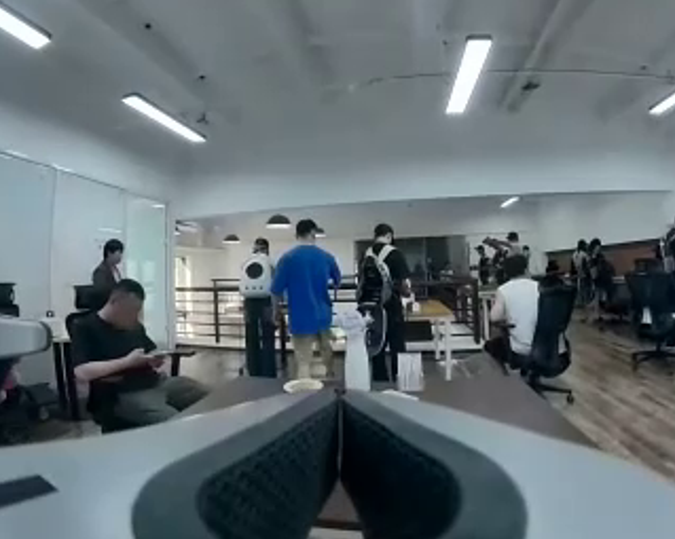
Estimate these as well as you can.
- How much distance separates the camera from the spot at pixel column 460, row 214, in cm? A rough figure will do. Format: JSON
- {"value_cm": 555}
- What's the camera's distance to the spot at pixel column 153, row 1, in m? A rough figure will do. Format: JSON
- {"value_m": 2.24}
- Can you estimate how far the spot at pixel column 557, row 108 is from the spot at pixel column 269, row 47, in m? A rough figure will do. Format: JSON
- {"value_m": 4.18}
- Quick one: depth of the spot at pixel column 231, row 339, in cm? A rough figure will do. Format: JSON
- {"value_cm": 549}
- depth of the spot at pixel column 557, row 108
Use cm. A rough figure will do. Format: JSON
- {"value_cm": 384}
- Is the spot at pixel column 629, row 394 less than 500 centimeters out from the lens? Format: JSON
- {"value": true}
